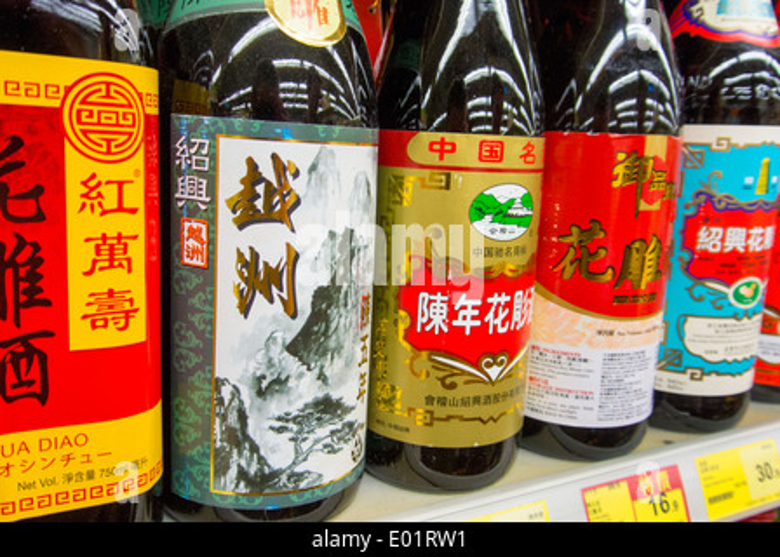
What's the end-to-end length of the label with mountain painting located at (268, 310)? (in inches) -> 5.3 inches
How long is the gold label located at (453, 288), measured along its longest visible side? (in inches) -> 4.7 inches
Which is closer: the label with mountain painting located at (268, 310), the red label located at (608, 221)? -> the label with mountain painting
